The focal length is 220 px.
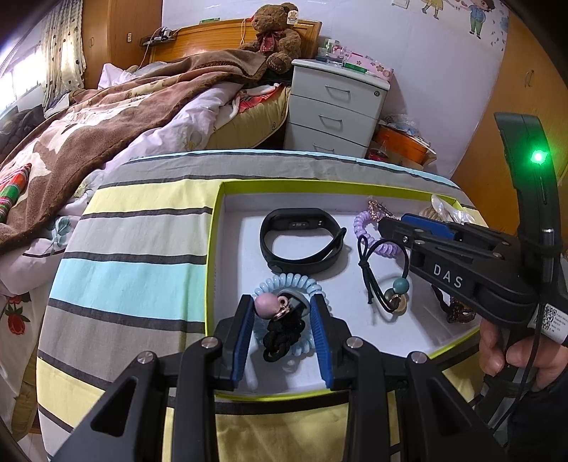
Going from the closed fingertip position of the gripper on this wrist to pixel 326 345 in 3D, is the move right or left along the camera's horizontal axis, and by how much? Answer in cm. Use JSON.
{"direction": "right", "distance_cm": 1.7}

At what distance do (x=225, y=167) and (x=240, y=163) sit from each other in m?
0.02

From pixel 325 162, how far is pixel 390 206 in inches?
3.90

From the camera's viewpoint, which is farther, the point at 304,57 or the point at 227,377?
the point at 304,57

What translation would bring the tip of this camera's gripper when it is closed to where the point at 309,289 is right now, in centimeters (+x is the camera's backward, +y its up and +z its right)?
(-0.8, 0.6, 1.8)

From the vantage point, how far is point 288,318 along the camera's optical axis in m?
0.11

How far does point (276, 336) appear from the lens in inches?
4.20

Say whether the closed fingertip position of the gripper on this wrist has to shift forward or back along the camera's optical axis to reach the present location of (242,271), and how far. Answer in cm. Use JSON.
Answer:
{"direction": "forward", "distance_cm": 2.0}

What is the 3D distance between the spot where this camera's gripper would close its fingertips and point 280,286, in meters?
0.01

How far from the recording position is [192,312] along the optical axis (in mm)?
130

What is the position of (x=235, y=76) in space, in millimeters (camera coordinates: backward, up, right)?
(-596, 595, -160)

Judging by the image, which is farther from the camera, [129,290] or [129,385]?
[129,290]

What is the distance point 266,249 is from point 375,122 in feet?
2.78

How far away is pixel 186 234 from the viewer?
16.6 centimetres

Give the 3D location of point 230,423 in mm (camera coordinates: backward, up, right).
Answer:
(-91, -101, -28)

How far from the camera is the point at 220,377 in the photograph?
0.06 meters

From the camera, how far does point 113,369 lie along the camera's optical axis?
0.09m

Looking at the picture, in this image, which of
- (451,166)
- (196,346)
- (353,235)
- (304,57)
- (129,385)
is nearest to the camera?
(129,385)

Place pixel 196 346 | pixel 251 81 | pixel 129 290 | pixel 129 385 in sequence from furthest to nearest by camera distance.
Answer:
pixel 251 81 → pixel 129 290 → pixel 196 346 → pixel 129 385

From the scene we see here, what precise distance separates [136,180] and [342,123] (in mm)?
829

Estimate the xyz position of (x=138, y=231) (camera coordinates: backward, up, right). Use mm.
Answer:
(-162, 11, -125)

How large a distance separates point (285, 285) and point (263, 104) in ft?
2.66

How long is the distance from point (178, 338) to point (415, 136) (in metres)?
1.33

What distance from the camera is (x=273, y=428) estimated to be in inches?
3.62

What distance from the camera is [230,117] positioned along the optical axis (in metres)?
0.60

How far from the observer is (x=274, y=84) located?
0.78 metres

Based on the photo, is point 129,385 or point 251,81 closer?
point 129,385
